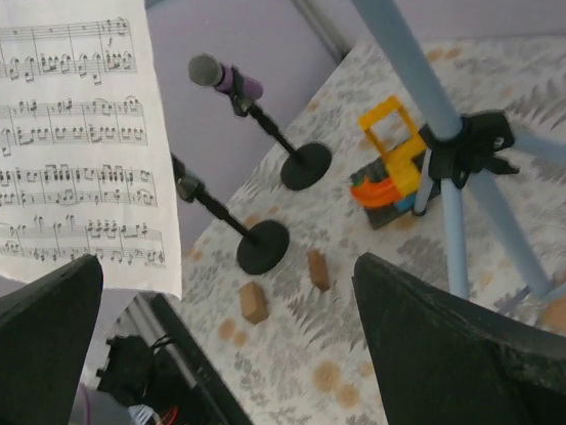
From the viewpoint of this photo, the purple microphone at pixel (227, 79) is 691 mm away.
The page at pixel (17, 108) is at a depth of 232 mm.
The segment joining the spot at (156, 281) and the spot at (200, 334) has a length of 531 mm.
Measured in 3D, the distance from the spot at (351, 168) to the page at pixel (17, 108) is 615 mm.
Measured in 3D, the distance from the spot at (397, 207) to the purple microphone at pixel (227, 79) is 323 mm.
The camera depth at the spot at (451, 132) is 308 mm.
The depth of the spot at (397, 207) is 656 mm.
